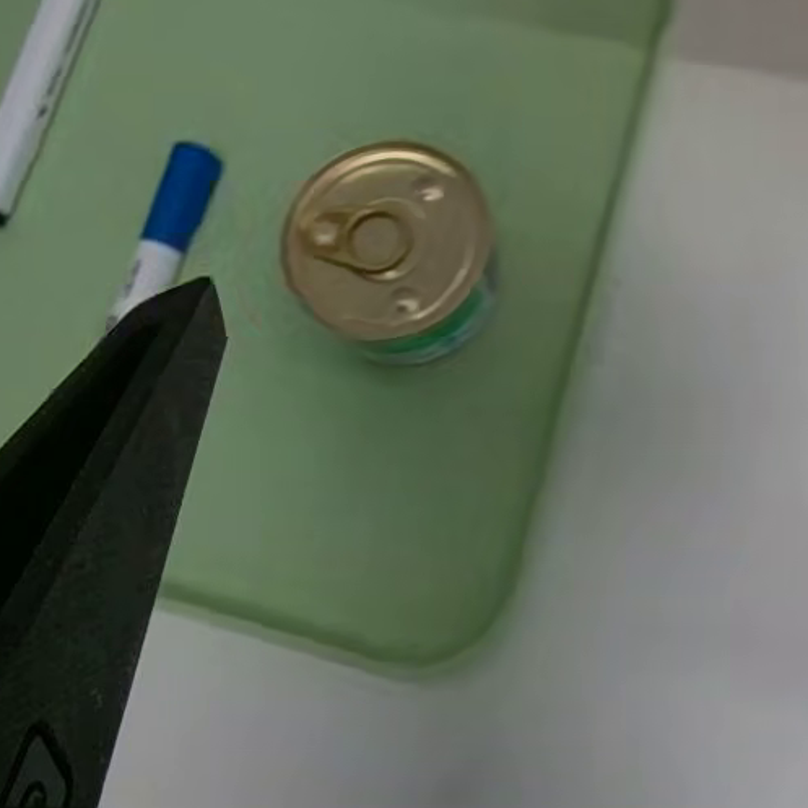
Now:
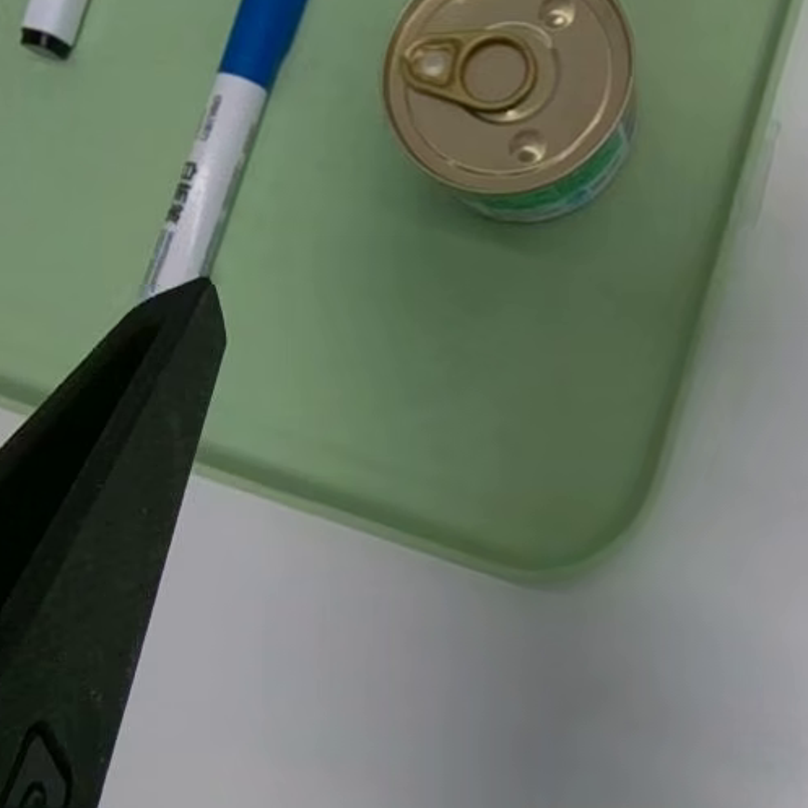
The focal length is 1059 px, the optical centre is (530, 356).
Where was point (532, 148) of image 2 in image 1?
[407, 302]
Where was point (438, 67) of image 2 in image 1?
[328, 235]
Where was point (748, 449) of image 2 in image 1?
[596, 552]
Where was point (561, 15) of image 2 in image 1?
[431, 193]
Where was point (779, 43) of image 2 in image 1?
[613, 213]
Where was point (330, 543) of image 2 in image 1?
[233, 650]
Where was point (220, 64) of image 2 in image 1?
[141, 232]
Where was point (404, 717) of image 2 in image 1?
[298, 807]
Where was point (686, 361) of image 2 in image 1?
[542, 478]
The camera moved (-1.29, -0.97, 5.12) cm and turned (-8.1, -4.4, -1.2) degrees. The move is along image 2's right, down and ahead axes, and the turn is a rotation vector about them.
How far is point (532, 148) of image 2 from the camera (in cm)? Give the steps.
Match in image 1: (407, 302)
Lens distortion: small
Without the rotation = (407, 302) rotated by (8.1, 4.4, 1.2) degrees = (490, 149)
Parallax in x = 490 - 532 = -42 px
Pixels from centre = 490 - 530 = -40 px
Depth = (focal length * move right - pixels from centre * move ahead) / parallax = (1059 * (-1.29) - (-40) * 5.12) / (-42) = (-1366.11 - (-204.8)) / (-42) = -1161.31 / (-42) = 27.7 cm
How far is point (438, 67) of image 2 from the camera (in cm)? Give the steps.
Match in image 1: (328, 235)
Lens distortion: small
Without the rotation = (328, 235) rotated by (8.1, 4.4, 1.2) degrees = (411, 79)
Parallax in x = 411 - 438 = -27 px
Pixels from centre = 411 - 530 = -119 px
Depth = (focal length * move right - pixels from centre * move ahead) / parallax = (1059 * (-1.29) - (-119) * 5.12) / (-27) = (-1366.11 - (-609.28)) / (-27) = -756.83 / (-27) = 28.0 cm
